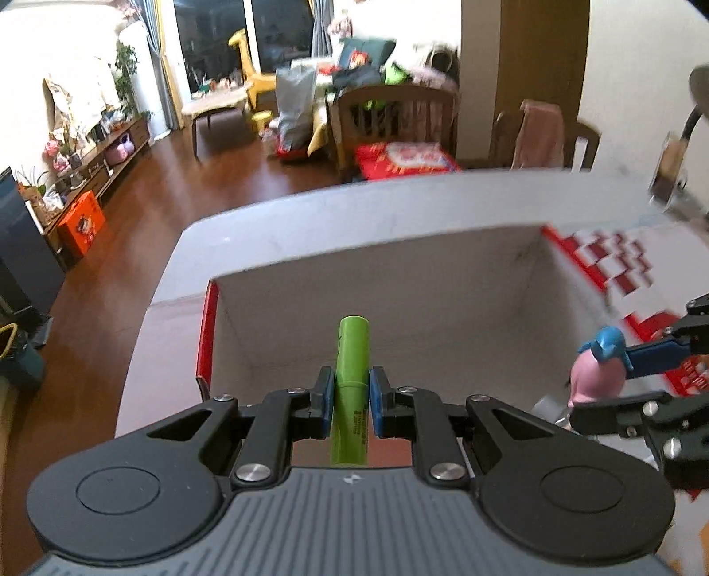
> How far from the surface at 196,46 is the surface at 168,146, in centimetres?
151.3
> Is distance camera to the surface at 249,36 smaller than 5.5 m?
yes
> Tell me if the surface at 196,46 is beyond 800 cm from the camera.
no
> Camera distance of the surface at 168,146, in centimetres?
325.3
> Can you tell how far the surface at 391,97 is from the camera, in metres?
1.095
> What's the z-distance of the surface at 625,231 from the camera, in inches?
16.4
